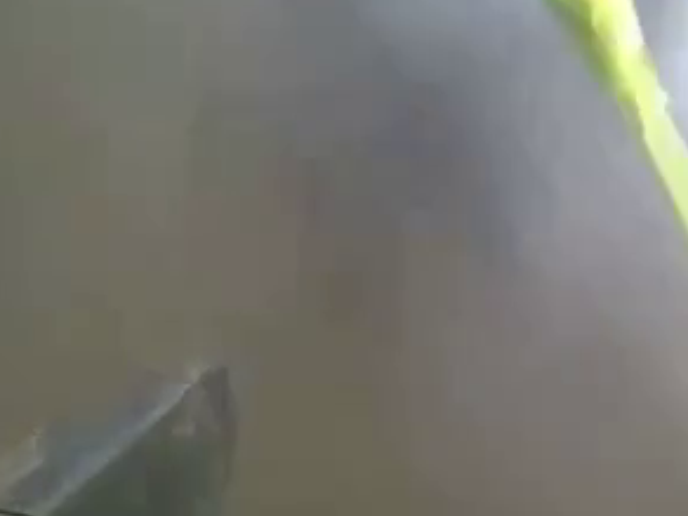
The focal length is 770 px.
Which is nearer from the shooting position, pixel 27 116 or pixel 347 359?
pixel 347 359

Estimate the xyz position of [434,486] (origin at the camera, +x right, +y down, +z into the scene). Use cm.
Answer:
(2.1, 5.2, 17.4)

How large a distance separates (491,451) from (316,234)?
0.074 metres

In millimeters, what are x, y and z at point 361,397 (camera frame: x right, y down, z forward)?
(5, 33, 186)

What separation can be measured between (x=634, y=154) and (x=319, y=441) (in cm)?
12.0

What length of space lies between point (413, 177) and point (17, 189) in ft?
0.357

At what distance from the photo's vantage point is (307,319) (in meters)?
0.197

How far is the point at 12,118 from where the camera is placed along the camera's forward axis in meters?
0.238

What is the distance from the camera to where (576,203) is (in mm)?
207

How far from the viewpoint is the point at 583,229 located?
0.665 ft

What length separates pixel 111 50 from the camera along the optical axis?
0.249 meters

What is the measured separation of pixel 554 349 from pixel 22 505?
144 mm

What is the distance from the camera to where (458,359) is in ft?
0.618

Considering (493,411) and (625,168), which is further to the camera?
(625,168)

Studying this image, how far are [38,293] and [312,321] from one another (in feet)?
0.231

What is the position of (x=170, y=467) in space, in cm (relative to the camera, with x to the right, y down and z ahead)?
(-1.8, 2.3, 8.6)

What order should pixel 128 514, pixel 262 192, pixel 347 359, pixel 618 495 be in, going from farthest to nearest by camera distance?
pixel 262 192
pixel 347 359
pixel 618 495
pixel 128 514

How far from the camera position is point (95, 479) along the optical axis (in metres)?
0.072

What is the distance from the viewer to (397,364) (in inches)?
7.45

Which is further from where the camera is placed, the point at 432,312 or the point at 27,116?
the point at 27,116

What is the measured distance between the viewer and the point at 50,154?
231 mm

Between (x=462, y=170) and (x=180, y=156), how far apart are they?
0.263 feet

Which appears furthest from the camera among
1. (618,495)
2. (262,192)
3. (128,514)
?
(262,192)
